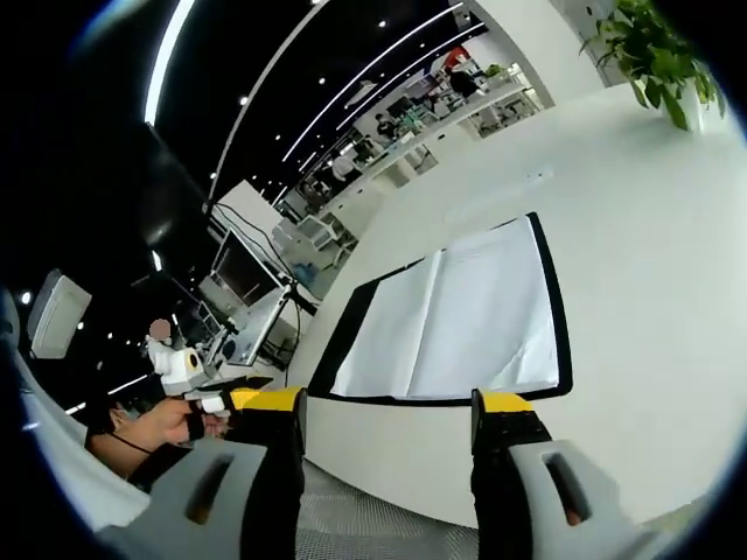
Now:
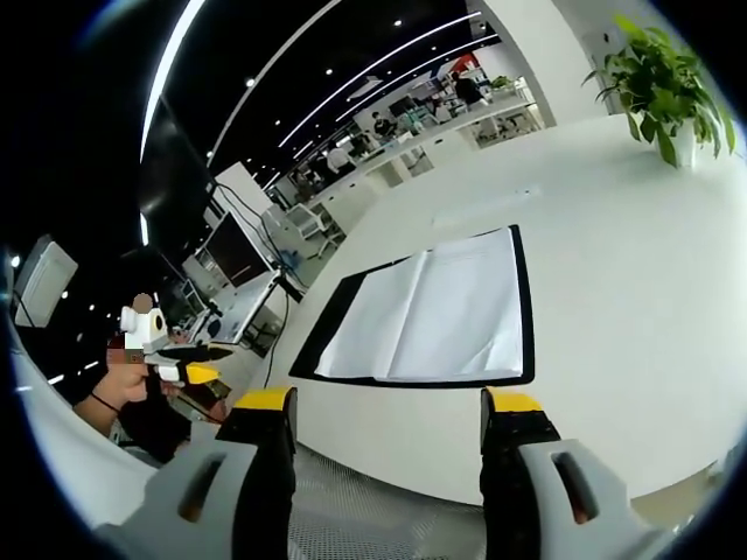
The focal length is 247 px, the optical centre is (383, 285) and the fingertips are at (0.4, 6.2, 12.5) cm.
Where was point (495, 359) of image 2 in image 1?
[528, 369]
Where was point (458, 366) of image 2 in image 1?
[485, 380]
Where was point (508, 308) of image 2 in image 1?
[537, 307]
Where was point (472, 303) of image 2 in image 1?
[495, 305]
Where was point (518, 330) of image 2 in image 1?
[551, 333]
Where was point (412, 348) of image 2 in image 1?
[433, 360]
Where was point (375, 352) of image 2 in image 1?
[393, 367]
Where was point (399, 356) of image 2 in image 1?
[419, 371]
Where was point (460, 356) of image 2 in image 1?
[487, 368]
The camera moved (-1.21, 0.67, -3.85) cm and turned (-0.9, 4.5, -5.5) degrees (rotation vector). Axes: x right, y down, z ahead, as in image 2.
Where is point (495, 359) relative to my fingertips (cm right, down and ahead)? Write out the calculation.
Same point in image 1: (528, 369)
Lens distortion: too large to triangulate
Depth: about 25.5 cm
Right of the camera: about 13.0 cm
Down from the camera: about 8.6 cm
Offset = (right, down, depth) - fingertips = (13.0, 8.6, 25.5) - (0.4, 6.2, 12.5) = (12.6, 2.4, 13.0) cm
If I closed now, would that point be between the fingertips? no
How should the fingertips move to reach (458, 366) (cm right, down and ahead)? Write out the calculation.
Same point in image 1: (485, 380)
Lens distortion: too large to triangulate
Depth: about 28.0 cm
Right of the camera: about 9.1 cm
Down from the camera: about 9.9 cm
Offset = (right, down, depth) - fingertips = (9.1, 9.9, 28.0) - (0.4, 6.2, 12.5) = (8.7, 3.7, 15.5) cm
If I closed now, would that point be between the fingertips? no
